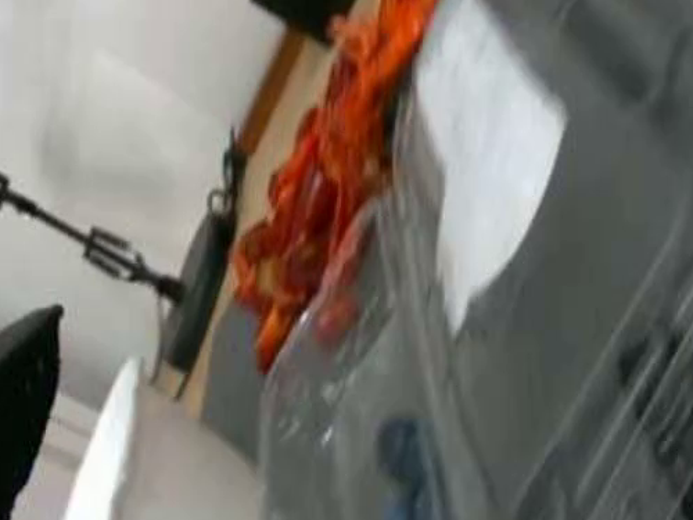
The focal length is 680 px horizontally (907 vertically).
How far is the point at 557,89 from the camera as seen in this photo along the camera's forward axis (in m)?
0.249

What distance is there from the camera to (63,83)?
0.810m

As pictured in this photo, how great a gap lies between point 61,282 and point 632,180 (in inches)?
37.28

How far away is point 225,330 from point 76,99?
361 mm

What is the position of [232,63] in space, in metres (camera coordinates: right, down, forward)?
(-0.132, -0.167, 0.761)

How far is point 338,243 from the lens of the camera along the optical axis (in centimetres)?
37.0

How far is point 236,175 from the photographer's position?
2.594 feet

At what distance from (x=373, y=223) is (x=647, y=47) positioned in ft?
0.540

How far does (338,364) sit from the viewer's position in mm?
347

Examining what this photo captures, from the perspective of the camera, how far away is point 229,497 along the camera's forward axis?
1.162ft

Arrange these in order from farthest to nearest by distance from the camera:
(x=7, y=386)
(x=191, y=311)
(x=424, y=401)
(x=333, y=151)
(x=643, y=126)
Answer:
(x=191, y=311) → (x=333, y=151) → (x=424, y=401) → (x=643, y=126) → (x=7, y=386)

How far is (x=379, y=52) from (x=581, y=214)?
0.187 m

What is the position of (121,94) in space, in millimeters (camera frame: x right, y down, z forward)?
(-281, -153, 818)

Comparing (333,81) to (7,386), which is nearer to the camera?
(7,386)

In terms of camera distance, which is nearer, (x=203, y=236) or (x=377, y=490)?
(x=377, y=490)

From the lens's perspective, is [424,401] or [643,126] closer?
[643,126]

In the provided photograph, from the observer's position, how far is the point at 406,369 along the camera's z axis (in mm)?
280

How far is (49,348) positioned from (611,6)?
8.08 inches

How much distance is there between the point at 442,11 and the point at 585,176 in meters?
0.142

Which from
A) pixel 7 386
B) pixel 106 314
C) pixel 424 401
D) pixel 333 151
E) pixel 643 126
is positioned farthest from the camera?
pixel 106 314

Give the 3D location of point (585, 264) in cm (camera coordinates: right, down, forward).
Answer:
(7.0, 0.1, 20.7)

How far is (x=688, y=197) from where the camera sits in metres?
0.183

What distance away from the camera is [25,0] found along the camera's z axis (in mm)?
748
